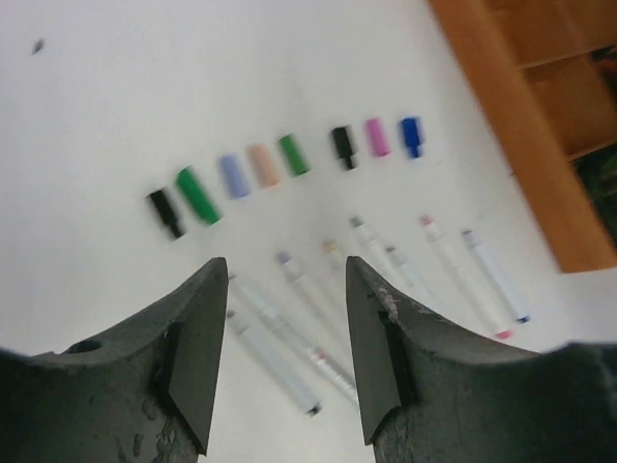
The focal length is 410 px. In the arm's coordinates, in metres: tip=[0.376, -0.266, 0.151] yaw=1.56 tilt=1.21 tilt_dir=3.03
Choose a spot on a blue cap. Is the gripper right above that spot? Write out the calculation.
Blue cap: pixel (238, 189)
Going straight down, the gripper lands at: (237, 301)
Gap right in the image ≈ -0.003 m
Gap up in the image ≈ 0.077 m
Image right, in the arm's axes = (cos(yaw), sin(yaw)) = (cos(1.56), sin(1.56)) = (0.011, 1.000)
Image up, in the arm's axes = (-sin(yaw), cos(yaw)) = (-1.000, 0.011)
Move = gap right × image right + gap up × image up = -0.003 × (0.011, 1.000) + 0.077 × (-1.000, 0.011) = (-0.077, -0.002) m
Target = tip + move = (0.376, -0.266) + (-0.077, -0.002) = (0.299, -0.268) m
Distance to move = √((-0.077)² + (-0.002)²) = 0.077 m
Lined up (within 0.02 m)? 0.077 ≥ 0.02, so no
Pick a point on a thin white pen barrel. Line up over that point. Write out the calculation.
Thin white pen barrel: pixel (252, 339)
Going straight down, the gripper lands at: (237, 301)
Gap right in the image ≈ 0.010 m
Gap up in the image ≈ -0.024 m
Image right, in the arm's axes = (cos(yaw), sin(yaw)) = (cos(1.56), sin(1.56)) = (0.011, 1.000)
Image up, in the arm's axes = (-sin(yaw), cos(yaw)) = (-1.000, 0.011)
Move = gap right × image right + gap up × image up = 0.010 × (0.011, 1.000) + (-0.024) × (-1.000, 0.011) = (0.024, 0.010) m
Target = tip + move = (0.376, -0.266) + (0.024, 0.010) = (0.400, -0.256) m
Distance to move = √(0.024² + 0.010²) = 0.026 m
Already lined up (within 0.02 m)? 0.026 ≥ 0.02, so no
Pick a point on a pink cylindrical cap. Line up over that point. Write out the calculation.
Pink cylindrical cap: pixel (376, 136)
Going straight down, the gripper lands at: (237, 301)
Gap right in the image ≈ 0.106 m
Gap up in the image ≈ 0.131 m
Image right, in the arm's axes = (cos(yaw), sin(yaw)) = (cos(1.56), sin(1.56)) = (0.011, 1.000)
Image up, in the arm's axes = (-sin(yaw), cos(yaw)) = (-1.000, 0.011)
Move = gap right × image right + gap up × image up = 0.106 × (0.011, 1.000) + 0.131 × (-1.000, 0.011) = (-0.130, 0.107) m
Target = tip + move = (0.376, -0.266) + (-0.130, 0.107) = (0.246, -0.159) m
Distance to move = √((-0.130)² + 0.107²) = 0.168 m
Already lined up (within 0.02 m)? 0.168 ≥ 0.02, so no
